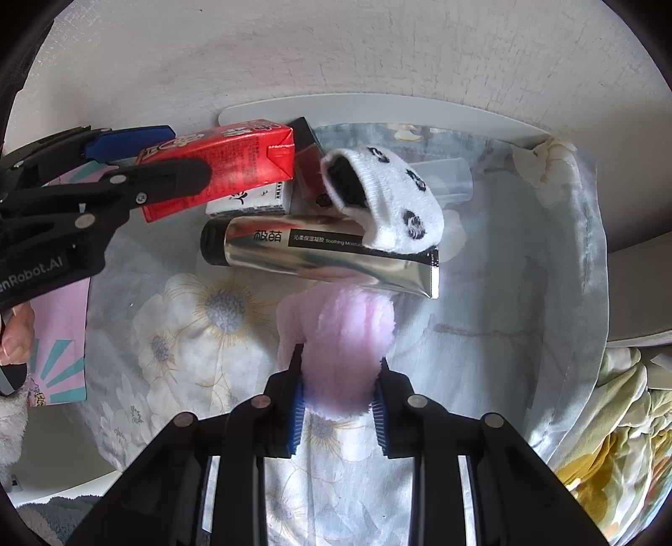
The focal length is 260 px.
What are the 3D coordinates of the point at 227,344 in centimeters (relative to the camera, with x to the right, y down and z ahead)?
(-7.5, 4.4, 16.6)

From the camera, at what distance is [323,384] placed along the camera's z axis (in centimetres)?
9.6

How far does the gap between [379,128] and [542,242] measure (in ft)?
0.51

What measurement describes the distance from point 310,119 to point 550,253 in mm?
219

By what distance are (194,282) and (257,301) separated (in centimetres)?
5.7

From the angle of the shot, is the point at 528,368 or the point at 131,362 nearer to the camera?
the point at 528,368

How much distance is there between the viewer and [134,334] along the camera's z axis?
182mm

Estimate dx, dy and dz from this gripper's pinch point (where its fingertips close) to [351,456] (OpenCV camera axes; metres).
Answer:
(0.010, 0.077, 0.010)

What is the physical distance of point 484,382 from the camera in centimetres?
13.5

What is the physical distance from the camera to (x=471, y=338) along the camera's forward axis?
0.14 m

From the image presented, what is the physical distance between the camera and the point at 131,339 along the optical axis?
18.2 cm

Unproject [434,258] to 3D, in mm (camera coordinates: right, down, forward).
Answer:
(53, -12, 130)

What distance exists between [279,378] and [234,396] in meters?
0.10

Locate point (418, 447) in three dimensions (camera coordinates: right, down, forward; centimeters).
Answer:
(2.4, 4.9, 6.1)

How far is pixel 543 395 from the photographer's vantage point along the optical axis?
12.3 cm

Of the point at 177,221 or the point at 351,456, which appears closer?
the point at 351,456

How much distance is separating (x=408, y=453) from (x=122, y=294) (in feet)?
0.89

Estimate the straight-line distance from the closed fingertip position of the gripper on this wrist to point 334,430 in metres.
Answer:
0.06

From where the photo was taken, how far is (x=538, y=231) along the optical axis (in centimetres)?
14.5

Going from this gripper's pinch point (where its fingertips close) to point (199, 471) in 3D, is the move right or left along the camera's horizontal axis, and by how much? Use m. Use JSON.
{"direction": "left", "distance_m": 0.041}

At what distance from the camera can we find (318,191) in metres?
0.17

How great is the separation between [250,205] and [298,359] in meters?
0.11

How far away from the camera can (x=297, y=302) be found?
0.12 metres

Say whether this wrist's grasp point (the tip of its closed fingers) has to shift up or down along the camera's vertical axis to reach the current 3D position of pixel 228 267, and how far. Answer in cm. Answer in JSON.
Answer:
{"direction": "up", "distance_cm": 4.6}

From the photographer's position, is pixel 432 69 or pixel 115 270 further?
pixel 115 270
